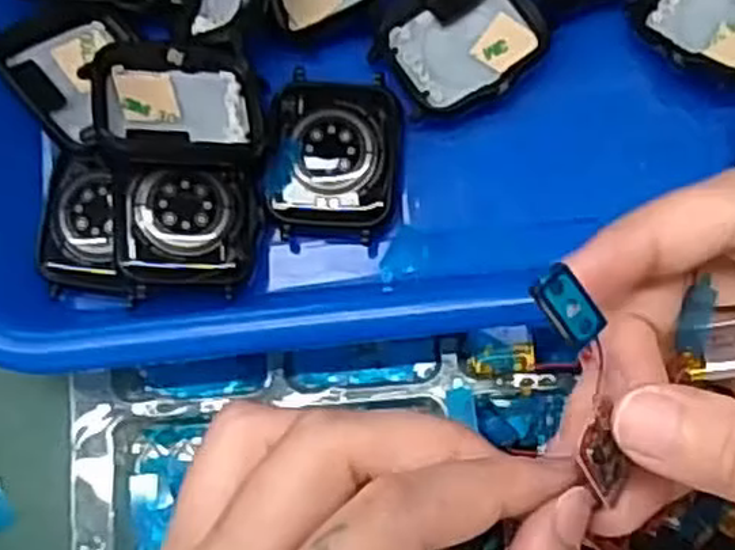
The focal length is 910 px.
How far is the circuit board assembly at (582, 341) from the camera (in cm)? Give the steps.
Edges: (554, 266), (618, 497)
Physical span: about 4.6 cm
Span in the image = sqrt((618 - 554)^2 + (497 - 266)^2) = 240 px
Distance = focal length * physical span / span in the image = 910 * 4.6 / 240 = 17.4 cm
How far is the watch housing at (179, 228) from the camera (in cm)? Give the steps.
Edges: (117, 228), (260, 228)
Physical span: about 3.8 cm
Span in the image = 260 - 117 = 143 px
Distance = focal length * physical span / span in the image = 910 * 3.8 / 143 = 24.2 cm
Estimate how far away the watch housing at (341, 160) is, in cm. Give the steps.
Edges: (332, 83), (332, 237)
Physical span: about 4.2 cm
Span in the image = 237 - 83 = 154 px
Distance = focal length * physical span / span in the image = 910 * 4.2 / 154 = 24.8 cm
